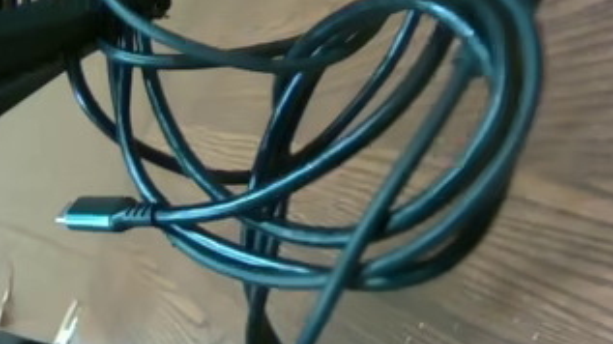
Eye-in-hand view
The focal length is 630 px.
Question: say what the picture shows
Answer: A loosely coiled dark cable with a small metal-tipped connector, seen up close over a wood-grain surface.

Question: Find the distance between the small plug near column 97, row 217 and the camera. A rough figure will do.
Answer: 168 mm

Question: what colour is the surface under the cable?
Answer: It's brown, with a wood-grain look.

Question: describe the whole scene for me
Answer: A dark, bluish-green cable hangs in loose loops across most of the view, with its connector pointing left. A blurry black part comes in at the upper left, near where some of the loops gather. Behind it all is a brown wood-grain surface, with a few small pale objects at the lower left edge.

